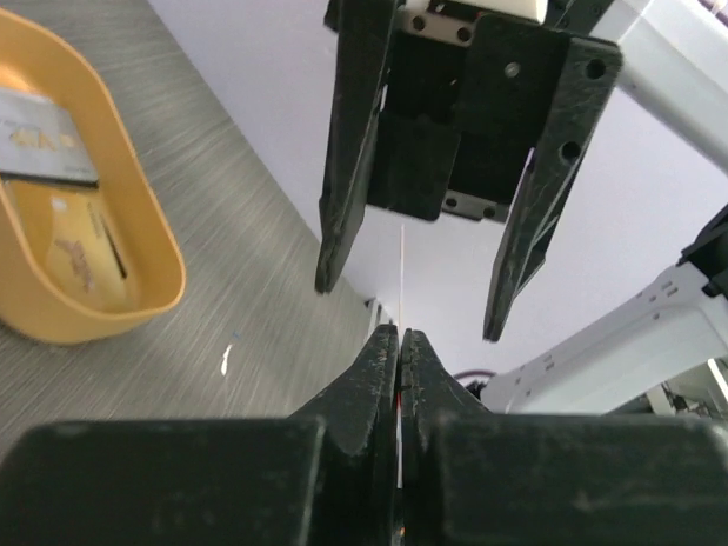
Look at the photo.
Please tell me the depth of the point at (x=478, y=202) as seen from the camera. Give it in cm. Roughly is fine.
25
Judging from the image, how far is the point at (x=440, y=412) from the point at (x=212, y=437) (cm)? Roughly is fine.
5
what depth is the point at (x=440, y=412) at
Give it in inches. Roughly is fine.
3
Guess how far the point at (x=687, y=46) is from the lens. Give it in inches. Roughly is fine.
10
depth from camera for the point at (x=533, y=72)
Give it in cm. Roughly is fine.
20
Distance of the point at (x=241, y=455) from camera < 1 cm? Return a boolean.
false
